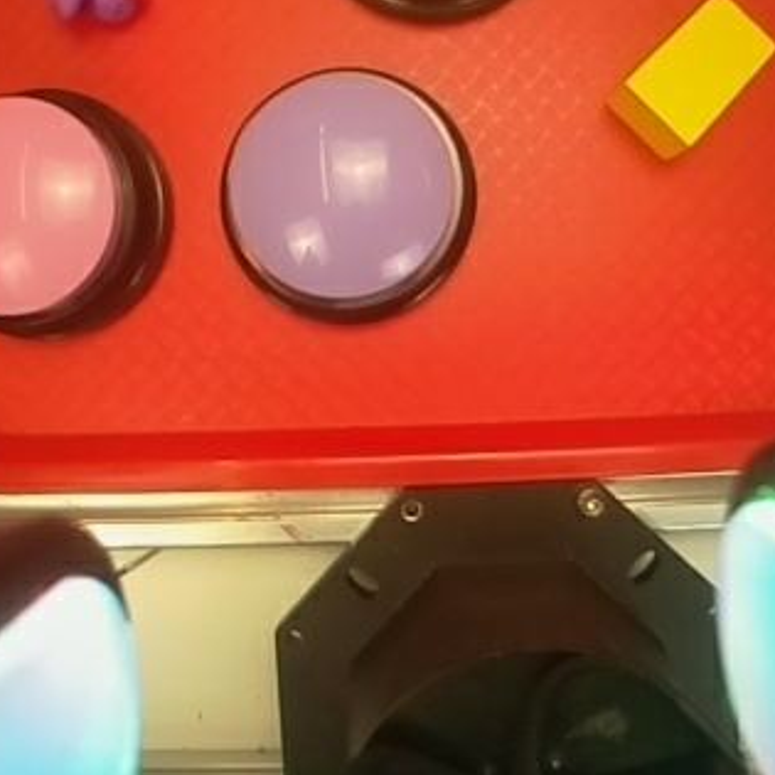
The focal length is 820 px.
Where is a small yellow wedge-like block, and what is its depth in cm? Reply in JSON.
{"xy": [695, 75], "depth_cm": 26.4}
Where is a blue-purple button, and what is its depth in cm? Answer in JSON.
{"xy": [350, 185], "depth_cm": 24.5}
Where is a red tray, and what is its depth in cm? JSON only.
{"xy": [675, 340], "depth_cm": 27.9}
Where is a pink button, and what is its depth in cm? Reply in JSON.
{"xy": [15, 205], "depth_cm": 23.9}
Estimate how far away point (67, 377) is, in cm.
27.3
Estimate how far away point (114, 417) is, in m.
0.27
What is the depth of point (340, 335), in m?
0.28
